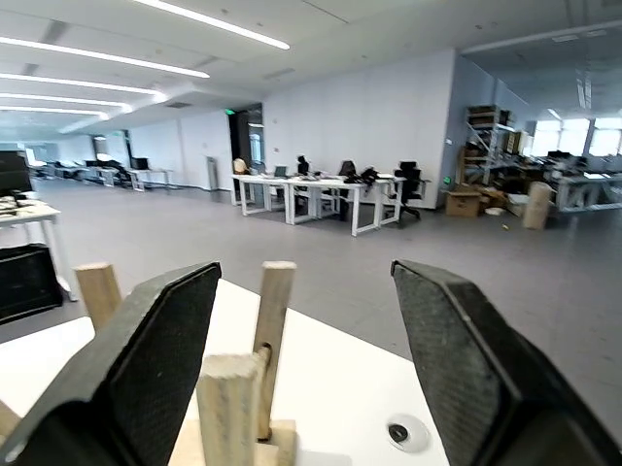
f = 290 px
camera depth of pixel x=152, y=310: 6.4 centimetres
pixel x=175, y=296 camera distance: 7.1 centimetres
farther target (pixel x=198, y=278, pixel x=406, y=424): pixel x=406, y=424
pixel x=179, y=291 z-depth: 7.3 centimetres
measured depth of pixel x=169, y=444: 6.9 centimetres
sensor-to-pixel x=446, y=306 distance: 6.6 centimetres
